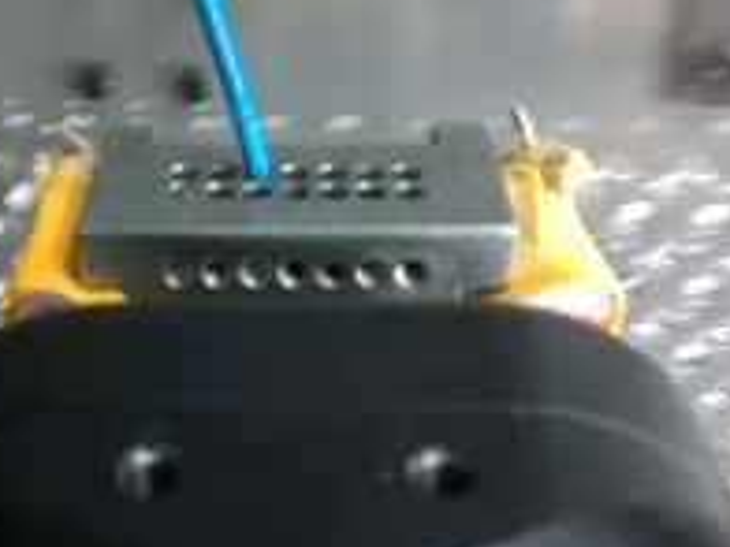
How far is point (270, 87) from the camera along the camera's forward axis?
0.32 meters

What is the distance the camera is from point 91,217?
14.0 centimetres

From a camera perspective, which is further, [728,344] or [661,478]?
[728,344]

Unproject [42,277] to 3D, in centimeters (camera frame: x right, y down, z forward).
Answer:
(-4.1, 0.0, 14.0)

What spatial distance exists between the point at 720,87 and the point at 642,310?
0.07 metres

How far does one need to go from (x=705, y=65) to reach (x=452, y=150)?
0.16 meters

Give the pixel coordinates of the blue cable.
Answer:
(214, 35)

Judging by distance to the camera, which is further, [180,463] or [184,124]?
[184,124]

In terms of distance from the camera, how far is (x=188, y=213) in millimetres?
142

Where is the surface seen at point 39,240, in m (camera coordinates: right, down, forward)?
(-0.044, -0.005, 0.147)

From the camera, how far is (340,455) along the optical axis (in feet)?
0.29

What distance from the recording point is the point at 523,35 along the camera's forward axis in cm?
30.3

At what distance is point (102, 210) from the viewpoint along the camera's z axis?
0.14 meters

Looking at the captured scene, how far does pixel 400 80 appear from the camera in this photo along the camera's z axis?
31.2 centimetres

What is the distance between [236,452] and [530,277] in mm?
65

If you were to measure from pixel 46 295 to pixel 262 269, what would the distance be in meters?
0.03

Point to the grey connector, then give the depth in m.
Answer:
(288, 247), 0.140 m

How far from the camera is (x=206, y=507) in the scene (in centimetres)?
8.4

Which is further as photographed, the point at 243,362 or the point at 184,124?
the point at 184,124
